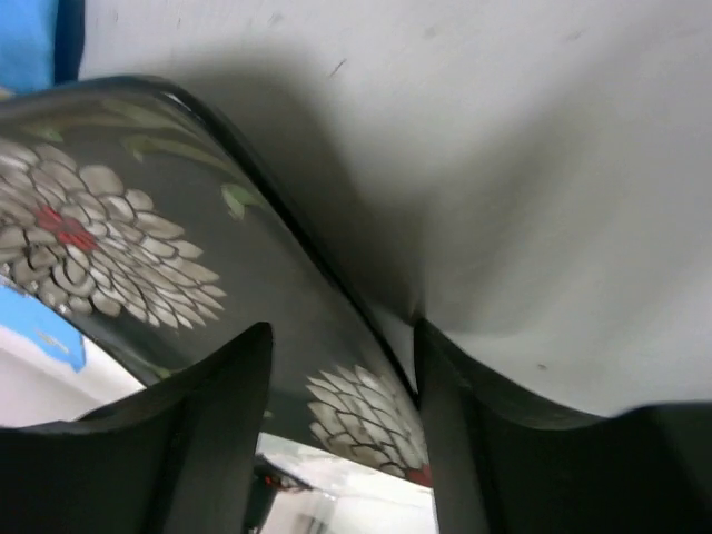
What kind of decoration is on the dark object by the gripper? It has large pale flowers with red centers and some green leaves.
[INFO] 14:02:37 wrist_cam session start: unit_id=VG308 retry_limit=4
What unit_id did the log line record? The log recorded unit_id VG308.
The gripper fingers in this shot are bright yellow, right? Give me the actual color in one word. Black
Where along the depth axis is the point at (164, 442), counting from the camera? 62 mm
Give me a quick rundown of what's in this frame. A dark, glossy, plate-like piece with a floral design sits on the left, with its lower end between two black gripper fingers. Most of the background is a pale grey surface with soft shadows and a few small dark marks. There are bits of blue at the left edge and a white area at the lower left.
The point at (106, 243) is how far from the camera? 157 mm
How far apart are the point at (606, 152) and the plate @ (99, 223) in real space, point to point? 150 mm
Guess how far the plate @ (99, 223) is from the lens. 148 mm
